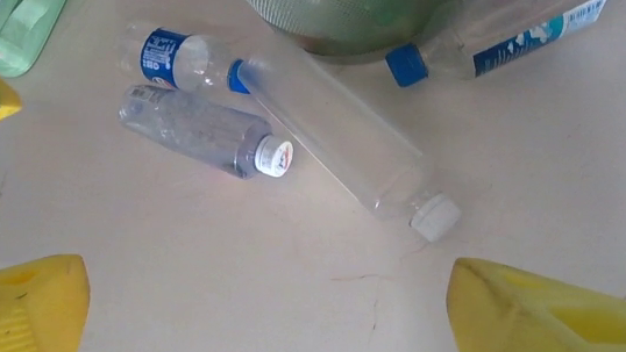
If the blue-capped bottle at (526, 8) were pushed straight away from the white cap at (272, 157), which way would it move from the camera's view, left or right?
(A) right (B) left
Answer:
(A)
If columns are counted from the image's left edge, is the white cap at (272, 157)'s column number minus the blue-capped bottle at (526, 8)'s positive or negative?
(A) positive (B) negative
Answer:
(B)
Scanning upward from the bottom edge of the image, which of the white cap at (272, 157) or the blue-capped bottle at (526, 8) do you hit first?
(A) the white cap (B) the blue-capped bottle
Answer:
(A)
